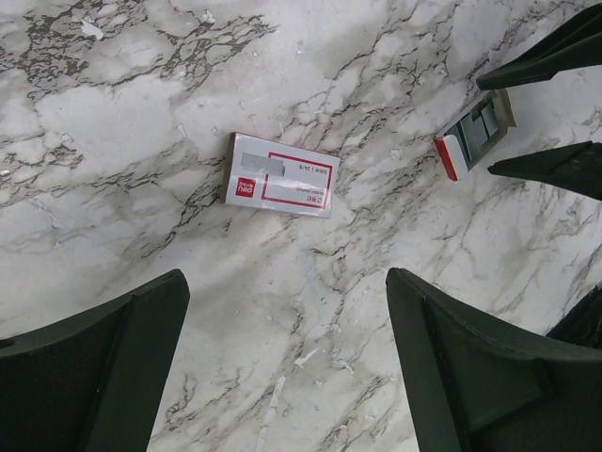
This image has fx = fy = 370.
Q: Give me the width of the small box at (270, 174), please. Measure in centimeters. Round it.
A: About 4 cm
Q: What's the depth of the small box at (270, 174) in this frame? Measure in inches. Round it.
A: About 8 in
